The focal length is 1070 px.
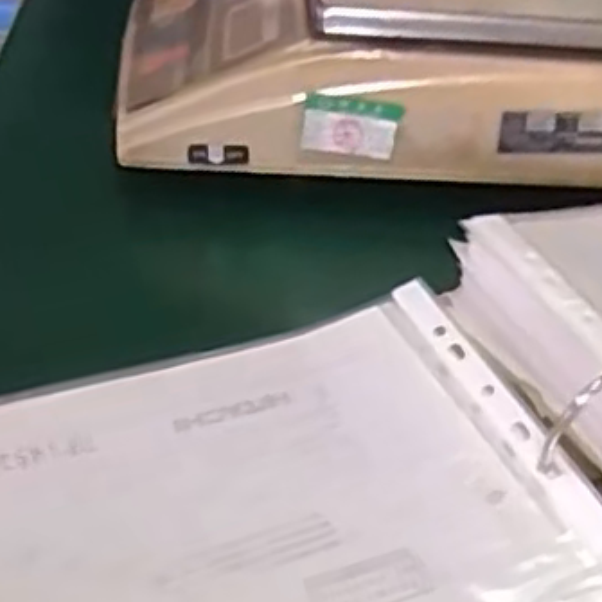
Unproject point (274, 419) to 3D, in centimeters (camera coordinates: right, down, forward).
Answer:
(-1.0, 4.5, 40.9)

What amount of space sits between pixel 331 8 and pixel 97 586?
0.930 ft

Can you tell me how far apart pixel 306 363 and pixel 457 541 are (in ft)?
0.335

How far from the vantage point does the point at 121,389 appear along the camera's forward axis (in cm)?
41.2

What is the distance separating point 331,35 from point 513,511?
0.246 meters

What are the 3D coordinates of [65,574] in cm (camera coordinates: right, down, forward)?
(-7.6, 8.8, 34.9)

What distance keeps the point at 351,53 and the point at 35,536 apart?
27.1 cm

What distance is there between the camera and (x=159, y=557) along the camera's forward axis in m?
0.356

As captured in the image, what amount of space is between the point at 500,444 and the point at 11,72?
1.459 ft

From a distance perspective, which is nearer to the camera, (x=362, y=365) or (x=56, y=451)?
(x=56, y=451)

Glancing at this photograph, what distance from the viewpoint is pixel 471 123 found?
0.524 m

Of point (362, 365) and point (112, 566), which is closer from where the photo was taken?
point (112, 566)

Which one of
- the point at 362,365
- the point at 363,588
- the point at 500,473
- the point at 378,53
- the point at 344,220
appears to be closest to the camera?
the point at 363,588

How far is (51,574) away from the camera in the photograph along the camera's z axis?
0.348 m

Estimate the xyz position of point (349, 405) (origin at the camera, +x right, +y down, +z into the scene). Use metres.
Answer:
(0.019, 0.041, 0.415)

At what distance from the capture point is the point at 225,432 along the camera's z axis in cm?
40.4

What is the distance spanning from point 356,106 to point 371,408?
174mm

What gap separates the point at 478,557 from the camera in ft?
1.183

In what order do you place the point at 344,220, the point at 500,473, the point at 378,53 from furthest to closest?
the point at 344,220
the point at 378,53
the point at 500,473

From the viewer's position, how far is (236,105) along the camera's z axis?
0.521 meters

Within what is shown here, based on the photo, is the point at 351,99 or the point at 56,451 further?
the point at 351,99

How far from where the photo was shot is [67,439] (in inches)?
15.36

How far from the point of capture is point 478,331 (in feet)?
1.499
